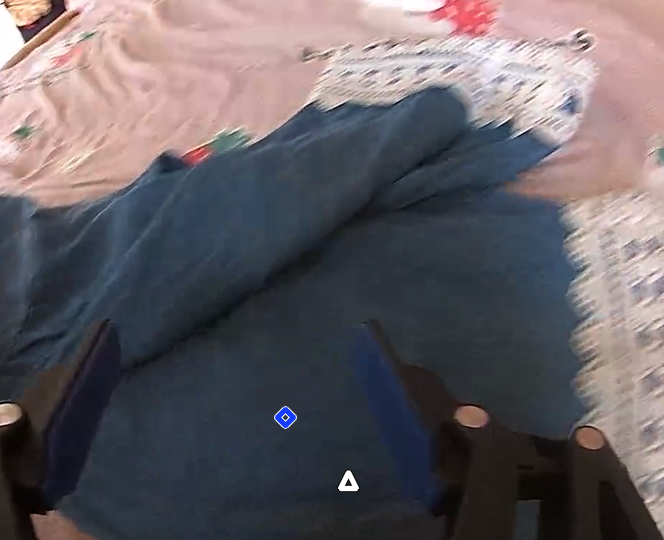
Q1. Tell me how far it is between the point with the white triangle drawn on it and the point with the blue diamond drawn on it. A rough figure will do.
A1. 35 mm

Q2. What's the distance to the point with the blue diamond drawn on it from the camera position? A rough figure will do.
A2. 163 mm

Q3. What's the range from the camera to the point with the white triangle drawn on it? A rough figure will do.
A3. 146 mm

